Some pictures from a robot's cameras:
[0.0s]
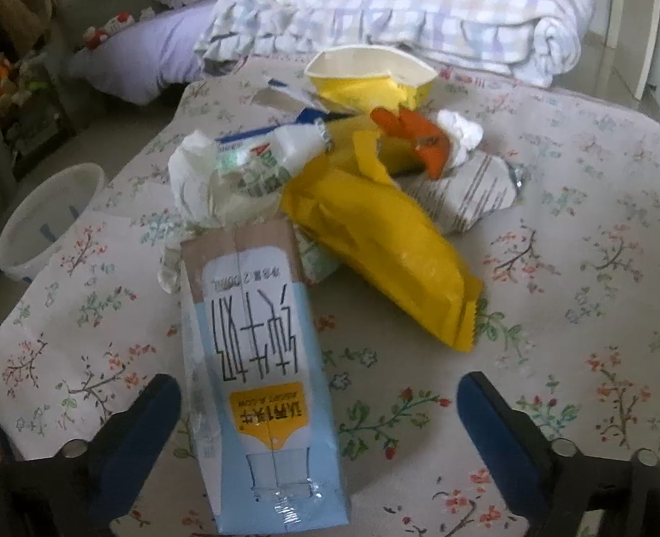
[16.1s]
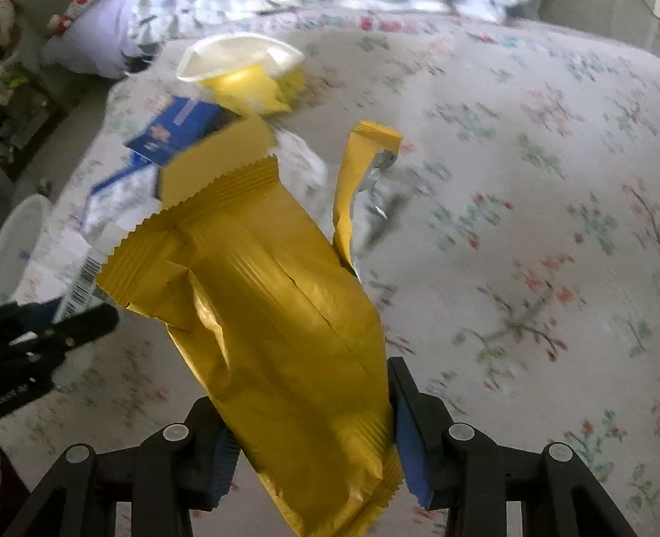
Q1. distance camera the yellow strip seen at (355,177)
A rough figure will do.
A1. 9 cm.

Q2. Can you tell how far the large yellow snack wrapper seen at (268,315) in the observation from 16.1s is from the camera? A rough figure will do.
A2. 7 cm.

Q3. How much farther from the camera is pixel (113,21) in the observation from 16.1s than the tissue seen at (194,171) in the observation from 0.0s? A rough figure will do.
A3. 44 cm.

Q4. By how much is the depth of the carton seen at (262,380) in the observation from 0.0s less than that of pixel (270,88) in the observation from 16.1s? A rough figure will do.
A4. 14 cm.

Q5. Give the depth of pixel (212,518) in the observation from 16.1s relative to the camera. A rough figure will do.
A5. 15 cm.

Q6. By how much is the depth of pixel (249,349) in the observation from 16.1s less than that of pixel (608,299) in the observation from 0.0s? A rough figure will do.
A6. 10 cm.

